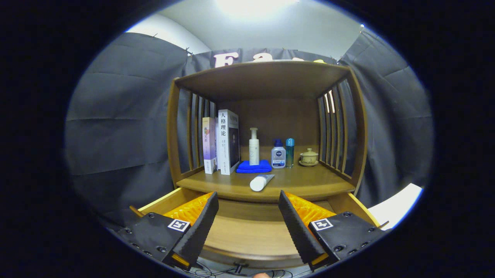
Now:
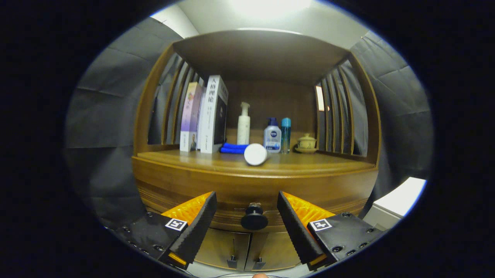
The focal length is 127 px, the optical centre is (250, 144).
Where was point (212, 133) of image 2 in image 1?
[228, 159]
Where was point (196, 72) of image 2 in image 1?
[206, 99]
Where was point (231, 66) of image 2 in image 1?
[238, 92]
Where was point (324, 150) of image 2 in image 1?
[325, 162]
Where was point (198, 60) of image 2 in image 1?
[205, 91]
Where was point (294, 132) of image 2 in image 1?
[299, 146]
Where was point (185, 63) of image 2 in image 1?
[194, 95]
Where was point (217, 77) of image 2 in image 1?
[225, 111]
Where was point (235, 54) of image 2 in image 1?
[236, 84]
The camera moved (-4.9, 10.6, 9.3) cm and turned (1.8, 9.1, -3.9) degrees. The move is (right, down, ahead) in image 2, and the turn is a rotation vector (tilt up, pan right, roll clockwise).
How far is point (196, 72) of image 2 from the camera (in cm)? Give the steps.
In image 1: (206, 99)
Lens distortion: too large to triangulate
Depth ≈ 42.8 cm
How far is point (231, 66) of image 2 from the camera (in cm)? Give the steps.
In image 1: (238, 92)
Lens distortion: too large to triangulate
Depth ≈ 41.9 cm
